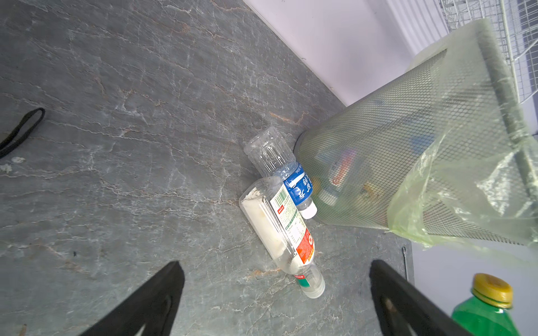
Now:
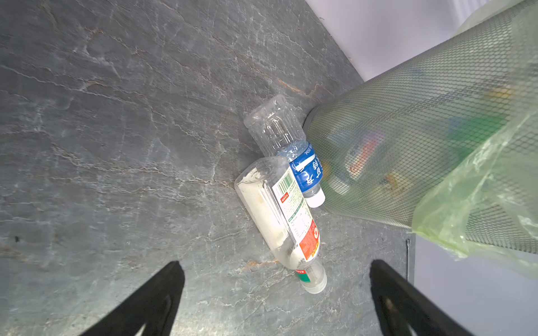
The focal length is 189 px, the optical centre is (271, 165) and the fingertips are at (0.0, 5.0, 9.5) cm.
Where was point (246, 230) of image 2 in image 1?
[250, 242]
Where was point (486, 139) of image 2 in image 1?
[424, 152]
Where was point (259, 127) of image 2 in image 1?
[256, 153]
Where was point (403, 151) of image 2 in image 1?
[372, 165]
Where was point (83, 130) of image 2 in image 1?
[121, 166]
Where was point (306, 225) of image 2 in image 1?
[301, 233]
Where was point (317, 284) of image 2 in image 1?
[316, 288]
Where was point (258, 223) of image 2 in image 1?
[260, 234]
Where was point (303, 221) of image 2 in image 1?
[298, 229]
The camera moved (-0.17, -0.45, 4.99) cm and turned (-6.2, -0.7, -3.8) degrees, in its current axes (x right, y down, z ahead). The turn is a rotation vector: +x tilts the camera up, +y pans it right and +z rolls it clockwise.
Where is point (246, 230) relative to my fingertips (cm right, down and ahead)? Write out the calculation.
Match in image 1: (250, 242)
Lens distortion: small, but non-square pixels can throw off triangulation
Estimated depth ~ 25.6 cm
Right of the camera ~ -3.3 cm
Down from the camera ~ 8.3 cm
Offset = (right, down, depth) - fingertips = (-3.3, 8.3, 25.6) - (0.0, 5.0, 9.5) = (-3.3, 3.3, 16.1) cm
Is that point where the fingertips would close? no
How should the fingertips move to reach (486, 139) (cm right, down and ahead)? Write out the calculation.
Match in image 1: (424, 152)
Lens distortion: small
Corrected for the turn = (424, 152) rotated by (6.2, 0.7, 3.8) degrees = (431, 142)
Parallax in x = 431 - 486 = -55 px
Pixels from centre = 431 - 271 = 160 px
Depth = (focal length * move right - pixels from centre * move ahead) / parallax = (189 * (-0.17) - 160 * 4.99) / (-55) = (-32.13 - 798.4) / (-55) = -830.53 / (-55) = 15.1 cm
Right of the camera = (x - centre x) * depth / focal length = (486 - 271) * 15.1 / 189 = 17.2 cm
Down from the camera = (y - centre y) * depth / focal length = (139 - 165) * 15.1 / 189 = -2.1 cm
Offset = (right, down, depth) - fingertips = (17.2, -2.1, 15.1) - (0.0, 5.0, 9.5) = (17.2, -7.1, 5.6) cm
Is that point where the fingertips would close? no
